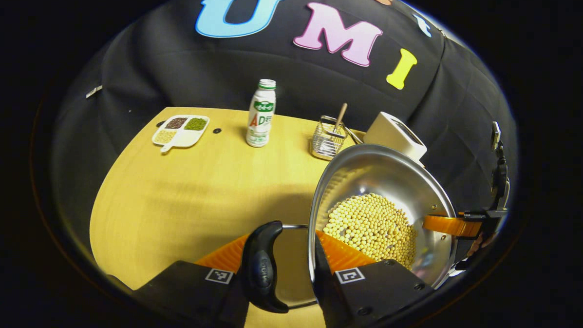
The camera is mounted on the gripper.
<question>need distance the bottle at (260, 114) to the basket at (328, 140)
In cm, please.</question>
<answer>21.3 cm</answer>
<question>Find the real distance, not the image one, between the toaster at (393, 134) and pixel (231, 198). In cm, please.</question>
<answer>50.8 cm</answer>
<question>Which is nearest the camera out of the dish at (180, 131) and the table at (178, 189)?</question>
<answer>the table</answer>
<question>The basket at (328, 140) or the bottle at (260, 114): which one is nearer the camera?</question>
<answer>the bottle</answer>
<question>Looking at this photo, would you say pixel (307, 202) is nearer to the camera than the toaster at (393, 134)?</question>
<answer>yes</answer>
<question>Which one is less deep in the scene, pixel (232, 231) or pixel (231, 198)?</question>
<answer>pixel (232, 231)</answer>
